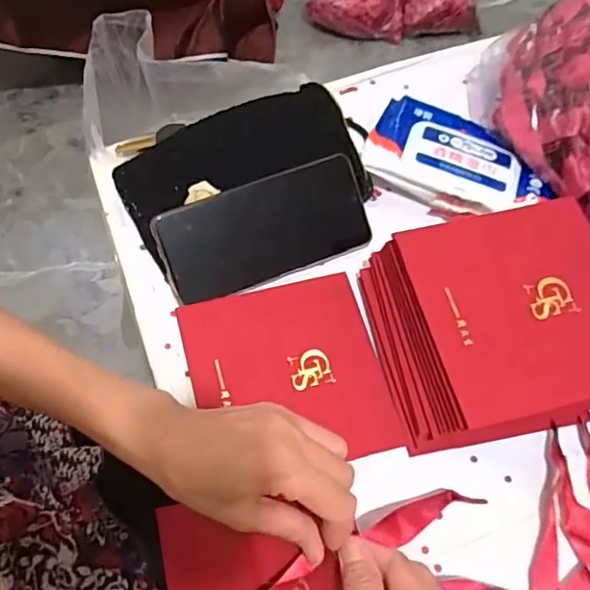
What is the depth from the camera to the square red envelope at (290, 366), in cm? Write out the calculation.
Opposite edges: (194, 399), (377, 359)
Real size across the line of sight ≈ 14.0 cm
Apparent size = sqrt((377 - 194)^2 + (399 - 359)^2) = 187 px
Focal length ≈ 560 px
Depth = focal length * real size / apparent size = 560 * 14.0 / 187 = 41.9 cm
